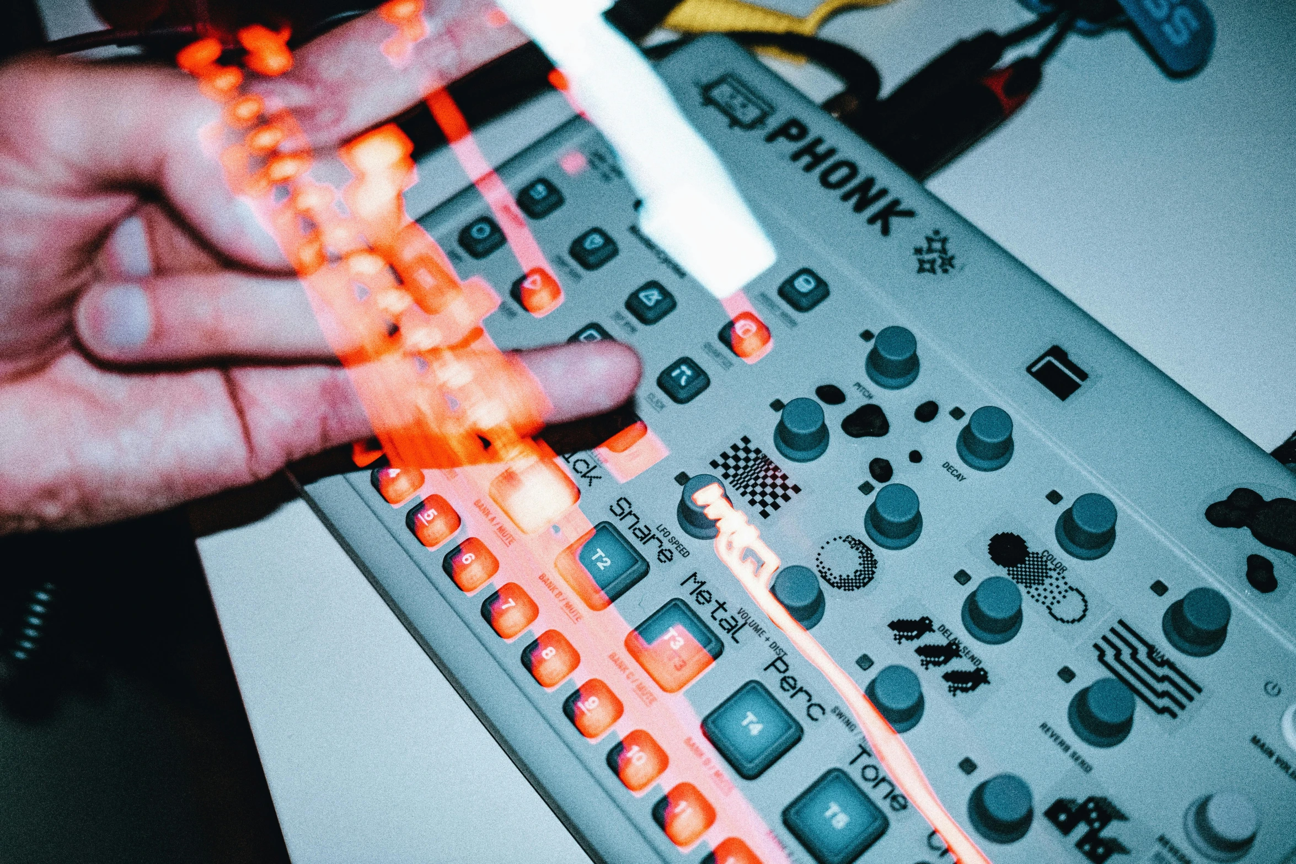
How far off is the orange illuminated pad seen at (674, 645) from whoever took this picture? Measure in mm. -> 289
